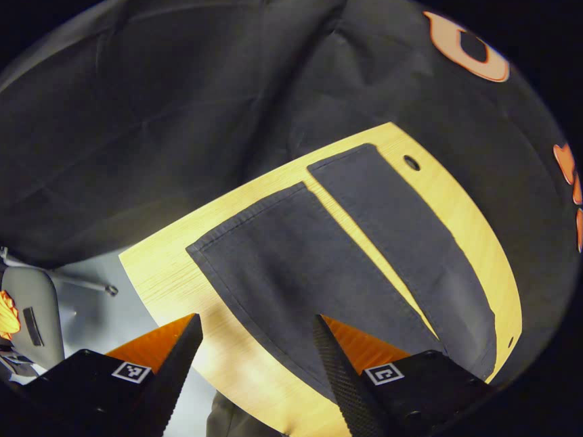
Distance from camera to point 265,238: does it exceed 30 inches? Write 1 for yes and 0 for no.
0
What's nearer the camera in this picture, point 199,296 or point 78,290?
point 199,296
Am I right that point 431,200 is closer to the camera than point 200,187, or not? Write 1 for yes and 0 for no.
1
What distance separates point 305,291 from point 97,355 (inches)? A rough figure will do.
9
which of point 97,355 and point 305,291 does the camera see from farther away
point 305,291
